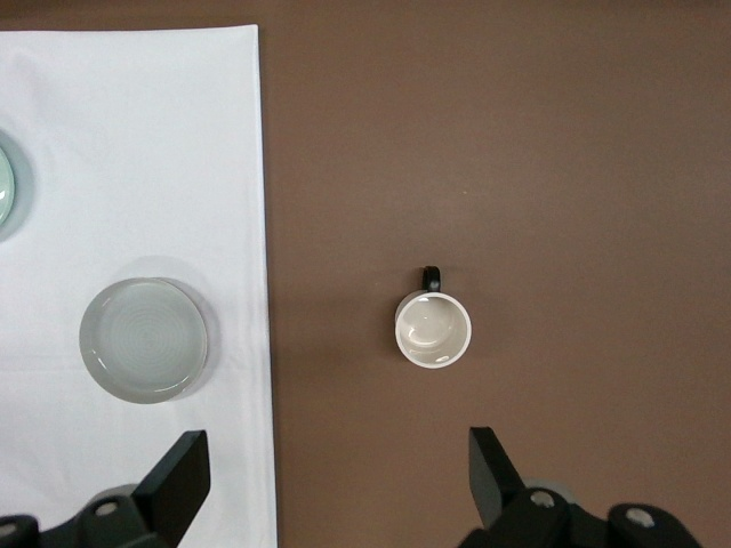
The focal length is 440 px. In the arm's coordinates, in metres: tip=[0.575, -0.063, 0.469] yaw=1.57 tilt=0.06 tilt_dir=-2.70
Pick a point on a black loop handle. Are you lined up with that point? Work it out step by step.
Black loop handle: pixel (432, 280)
Where the gripper would land: (366, 297)
Offset right in the image ≈ 0.089 m
Offset up in the image ≈ 0.026 m
Image right, in the arm's axes = (cos(yaw), sin(yaw)) = (cos(1.57), sin(1.57)) = (0.001, 1.000)
Image up, in the arm's axes = (-sin(yaw), cos(yaw)) = (-1.000, 0.001)
Move = offset right · image right + offset up · image up = 0.089 · (0.001, 1.000) + 0.026 · (-1.000, 0.001) = (-0.026, 0.089) m
New position = tip + move = (0.575, -0.063) + (-0.026, 0.089) = (0.549, 0.026) m
Length of the move = √((-0.026)² + 0.089²) = 0.093 m
Lined up (within 0.02 m)? 0.093 ≥ 0.02, so no
